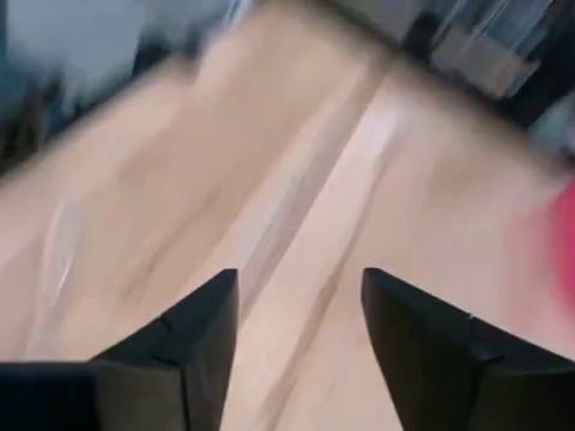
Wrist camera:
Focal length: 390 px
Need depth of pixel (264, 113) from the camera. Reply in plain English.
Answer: I'd estimate 36.6 cm.
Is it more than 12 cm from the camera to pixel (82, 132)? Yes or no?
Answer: Yes
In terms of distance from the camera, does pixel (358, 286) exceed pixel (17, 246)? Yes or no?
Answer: Yes
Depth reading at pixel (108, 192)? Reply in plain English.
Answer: Around 25.9 cm.
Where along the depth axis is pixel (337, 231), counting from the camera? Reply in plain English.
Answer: Depth: 32.1 cm.
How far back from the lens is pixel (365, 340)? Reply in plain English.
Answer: Roughly 27.7 cm.
